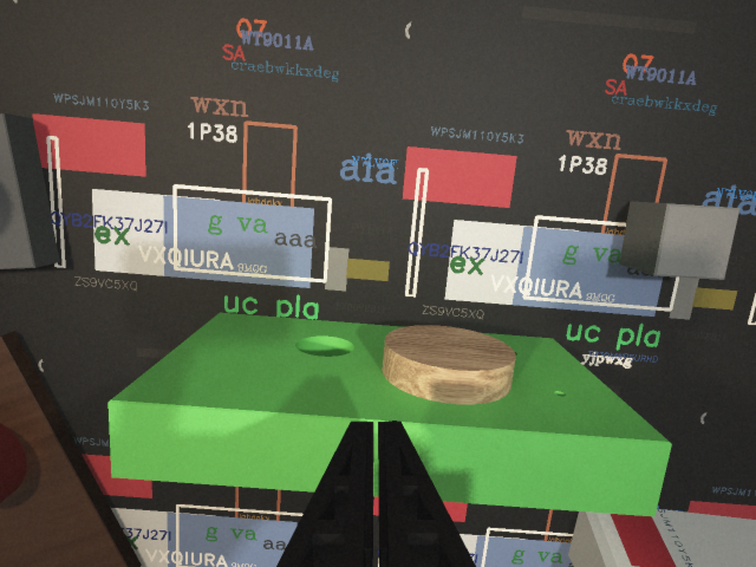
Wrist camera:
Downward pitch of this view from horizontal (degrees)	78°
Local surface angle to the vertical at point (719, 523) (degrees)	19°
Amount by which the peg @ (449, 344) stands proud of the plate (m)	0.012 meters
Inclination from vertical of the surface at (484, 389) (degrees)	67°
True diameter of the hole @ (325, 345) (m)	0.025 meters
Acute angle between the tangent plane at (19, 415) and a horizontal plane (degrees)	0°
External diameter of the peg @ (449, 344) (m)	0.048 meters
